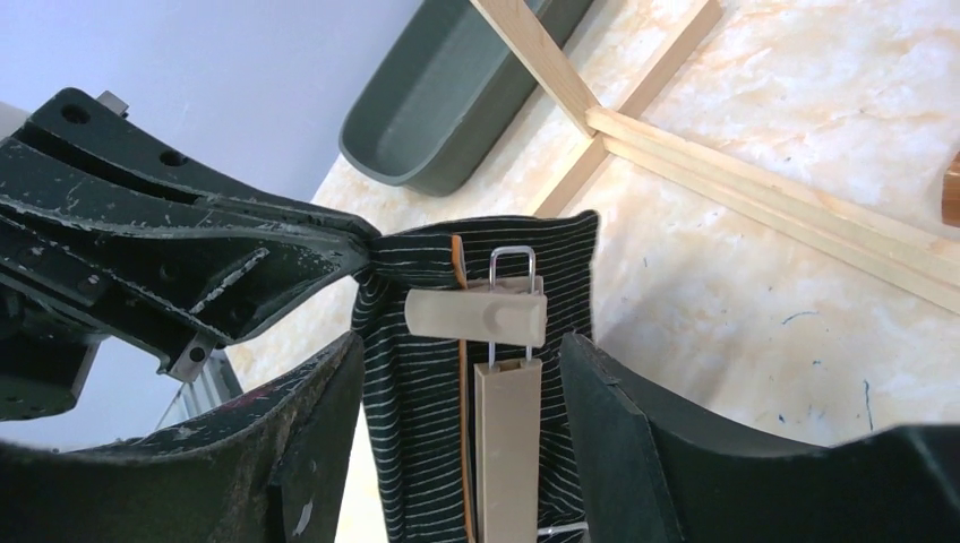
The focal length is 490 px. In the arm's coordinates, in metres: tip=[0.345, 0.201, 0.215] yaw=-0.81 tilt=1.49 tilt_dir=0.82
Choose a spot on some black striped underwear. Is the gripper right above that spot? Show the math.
Black striped underwear: at (418, 387)
Spot straight below the gripper: (685, 465)
Offset right in the picture ≈ -0.052 m
Offset up in the picture ≈ 0.008 m
Picture right, in the arm's axes = (cos(yaw), sin(yaw)) = (cos(-0.81), sin(-0.81)) = (0.689, -0.724)
Picture up, in the arm's axes = (-sin(yaw), cos(yaw)) = (0.724, 0.689)
Move = offset right × picture right + offset up × picture up = -0.052 × (0.689, -0.724) + 0.008 × (0.724, 0.689) = (-0.030, 0.043) m
New position = tip + move = (0.345, 0.201) + (-0.030, 0.043) = (0.315, 0.244) m
Distance to move = √((-0.030)² + 0.043²) = 0.052 m
Lined up (within 0.02 m)? 0.052 ≥ 0.02, so no
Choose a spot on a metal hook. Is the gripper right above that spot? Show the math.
Metal hook: at (517, 249)
Spot straight below the gripper: (685, 465)
Offset right in the picture ≈ -0.002 m
Offset up in the picture ≈ 0.059 m
Picture right, in the arm's axes = (cos(yaw), sin(yaw)) = (cos(-0.81), sin(-0.81)) = (0.689, -0.724)
Picture up, in the arm's axes = (-sin(yaw), cos(yaw)) = (0.724, 0.689)
Move = offset right × picture right + offset up × picture up = -0.002 × (0.689, -0.724) + 0.059 × (0.724, 0.689) = (0.041, 0.042) m
New position = tip + move = (0.345, 0.201) + (0.041, 0.042) = (0.386, 0.243) m
Distance to move = √(0.041² + 0.042²) = 0.059 m
Lined up (within 0.02 m)? 0.059 ≥ 0.02, so no
